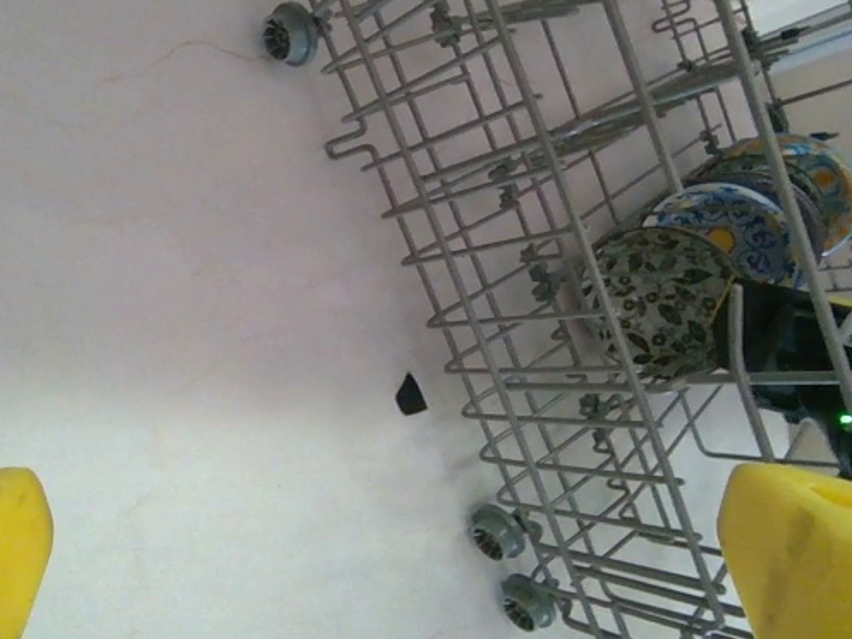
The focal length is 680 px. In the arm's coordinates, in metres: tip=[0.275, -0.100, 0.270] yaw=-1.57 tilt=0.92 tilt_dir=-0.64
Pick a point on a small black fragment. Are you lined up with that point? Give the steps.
Small black fragment: pixel (411, 392)
Where the gripper would land if lowered straight down: (21, 448)
Gap right in the picture ~ 0.219 m
Gap up in the picture ~ 0.027 m
Picture right, in the arm's axes = (cos(yaw), sin(yaw)) = (cos(-1.57), sin(-1.57)) = (0.001, -1.000)
Picture up, in the arm's axes = (-sin(yaw), cos(yaw)) = (1.000, 0.001)
Move = gap right * picture right + gap up * picture up = 0.219 * (0.001, -1.000) + 0.027 * (1.000, 0.001) = (0.027, -0.219) m
New position = tip + move = (0.275, -0.100) + (0.027, -0.219) = (0.302, -0.319) m
Length of the move = sqrt(0.027**2 + (-0.219)**2) = 0.221 m
Lined up (within 0.02 m)? 0.221 >= 0.02, so no
